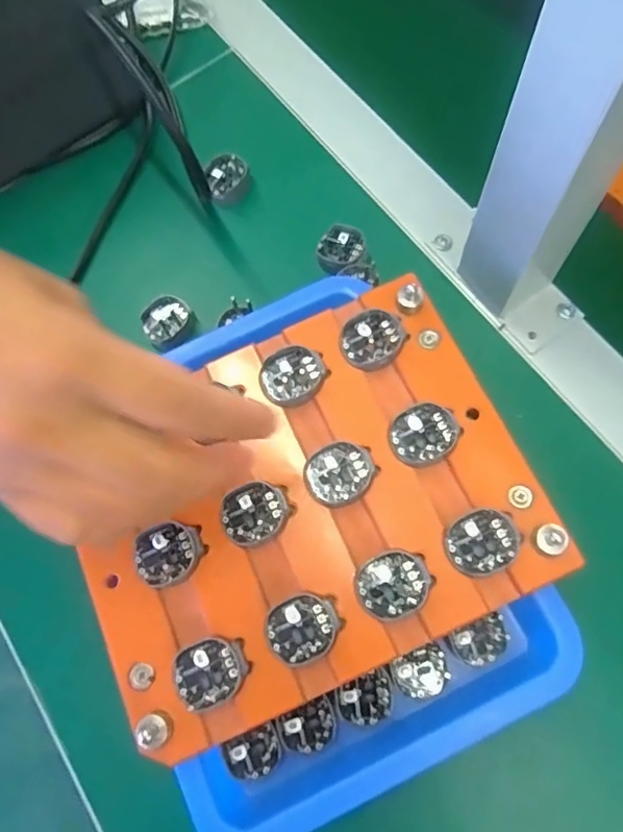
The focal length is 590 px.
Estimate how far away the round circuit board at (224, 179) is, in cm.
35.2
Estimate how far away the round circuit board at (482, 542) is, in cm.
23.8
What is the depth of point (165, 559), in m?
0.243
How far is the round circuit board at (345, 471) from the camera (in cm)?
25.0
